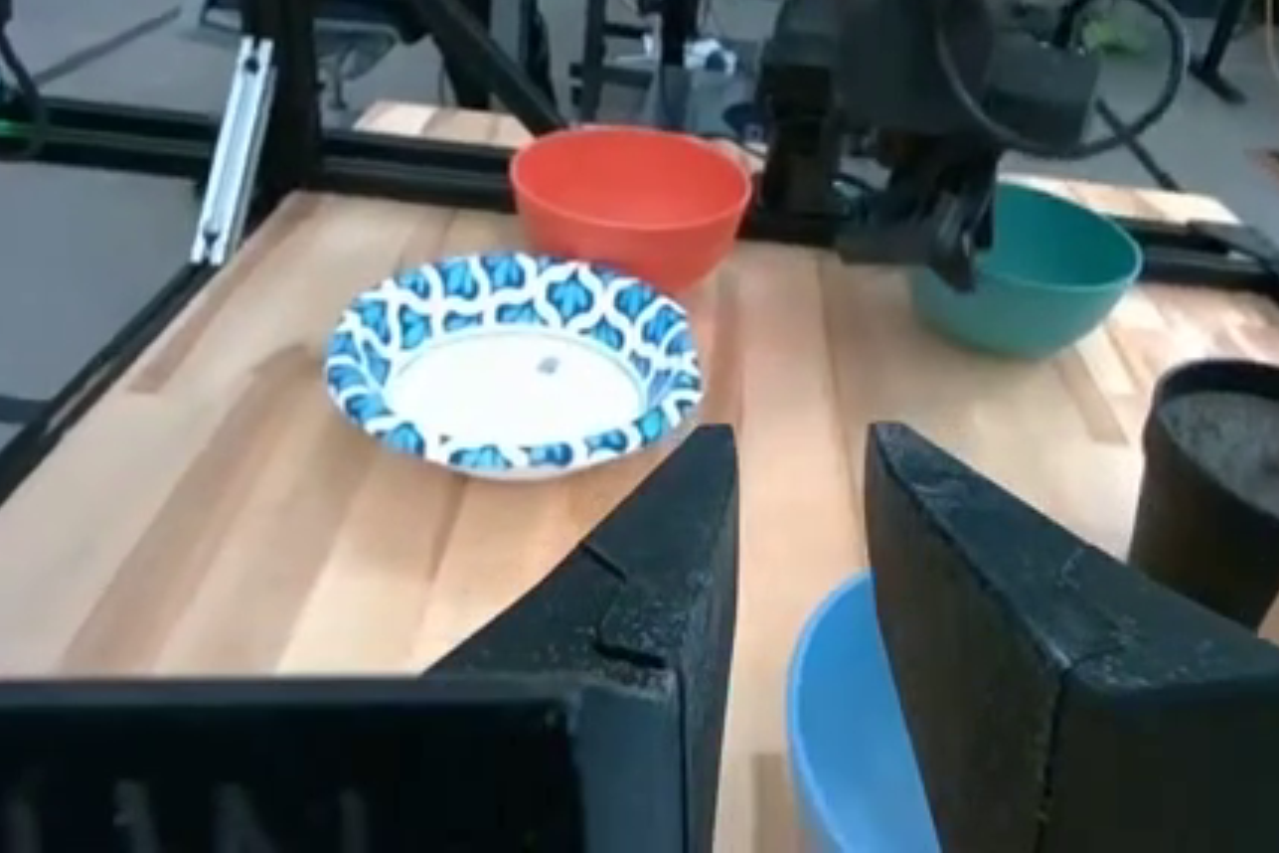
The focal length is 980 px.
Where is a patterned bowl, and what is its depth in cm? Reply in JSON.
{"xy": [511, 362], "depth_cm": 54.2}
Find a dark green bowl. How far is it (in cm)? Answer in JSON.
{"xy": [1062, 260], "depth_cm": 66.8}
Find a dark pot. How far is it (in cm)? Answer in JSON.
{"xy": [1220, 541], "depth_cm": 37.6}
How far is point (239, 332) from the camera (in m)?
0.540
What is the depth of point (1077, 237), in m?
0.665
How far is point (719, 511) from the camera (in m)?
0.083
